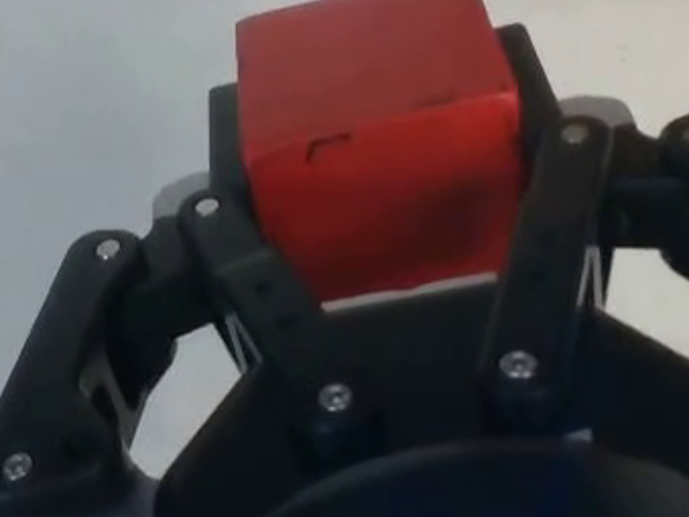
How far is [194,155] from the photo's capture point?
502 mm

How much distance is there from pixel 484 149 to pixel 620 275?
37.3cm

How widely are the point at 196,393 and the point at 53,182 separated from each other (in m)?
0.133

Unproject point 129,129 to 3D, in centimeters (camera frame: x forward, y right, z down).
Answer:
(49.2, -8.6, -5.2)

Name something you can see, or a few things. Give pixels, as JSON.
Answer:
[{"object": "red cube", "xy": [381, 145]}]

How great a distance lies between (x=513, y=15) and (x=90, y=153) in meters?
0.174

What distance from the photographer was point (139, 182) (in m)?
0.507

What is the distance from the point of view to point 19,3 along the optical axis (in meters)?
0.456

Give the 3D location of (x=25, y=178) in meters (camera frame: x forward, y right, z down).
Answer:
(0.503, -0.132, -0.033)

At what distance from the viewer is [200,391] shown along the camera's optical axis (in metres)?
0.581

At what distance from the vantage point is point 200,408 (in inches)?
23.13

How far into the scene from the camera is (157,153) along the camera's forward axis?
50.0 centimetres

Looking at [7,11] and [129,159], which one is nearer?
[7,11]

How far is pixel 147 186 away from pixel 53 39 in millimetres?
74

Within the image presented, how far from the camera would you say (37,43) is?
46.6cm

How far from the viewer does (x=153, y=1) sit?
459 millimetres
